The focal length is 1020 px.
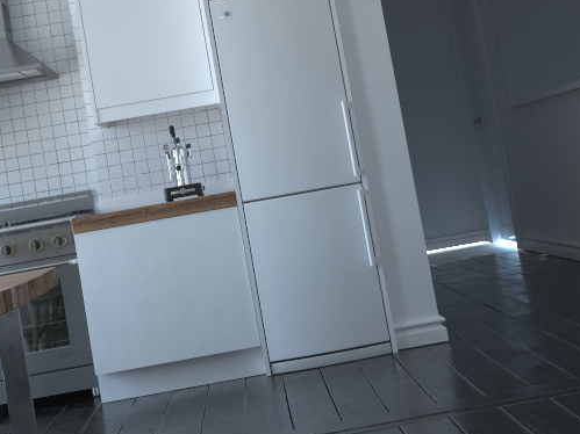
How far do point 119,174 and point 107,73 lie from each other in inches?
24.9

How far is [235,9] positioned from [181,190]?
0.95 m

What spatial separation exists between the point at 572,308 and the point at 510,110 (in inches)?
124

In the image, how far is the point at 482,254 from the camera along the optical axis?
8.93 m

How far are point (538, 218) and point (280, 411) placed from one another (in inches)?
173

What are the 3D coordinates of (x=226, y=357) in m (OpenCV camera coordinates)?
(-0.30, 0.66, 4.96)

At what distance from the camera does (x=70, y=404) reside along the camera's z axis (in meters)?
5.06

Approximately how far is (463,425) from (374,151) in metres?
1.82

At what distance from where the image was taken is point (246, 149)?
15.9 feet

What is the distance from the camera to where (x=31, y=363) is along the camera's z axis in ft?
16.5

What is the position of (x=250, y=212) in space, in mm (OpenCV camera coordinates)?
(-187, -23, 4867)

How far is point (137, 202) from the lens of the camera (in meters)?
5.53

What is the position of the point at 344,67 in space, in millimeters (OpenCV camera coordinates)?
(263, -717, 4875)

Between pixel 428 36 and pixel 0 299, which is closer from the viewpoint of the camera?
pixel 0 299

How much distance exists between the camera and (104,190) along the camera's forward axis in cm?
553

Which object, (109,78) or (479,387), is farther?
(109,78)

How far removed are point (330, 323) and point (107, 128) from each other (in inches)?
65.3

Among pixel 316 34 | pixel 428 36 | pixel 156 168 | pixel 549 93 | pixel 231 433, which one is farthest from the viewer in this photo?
pixel 428 36

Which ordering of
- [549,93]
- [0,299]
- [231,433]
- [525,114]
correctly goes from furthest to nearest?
[525,114] > [549,93] > [231,433] > [0,299]

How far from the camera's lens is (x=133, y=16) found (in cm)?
514

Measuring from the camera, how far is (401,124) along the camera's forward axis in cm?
497

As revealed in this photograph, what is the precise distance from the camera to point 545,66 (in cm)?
700

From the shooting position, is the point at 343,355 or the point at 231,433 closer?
the point at 231,433
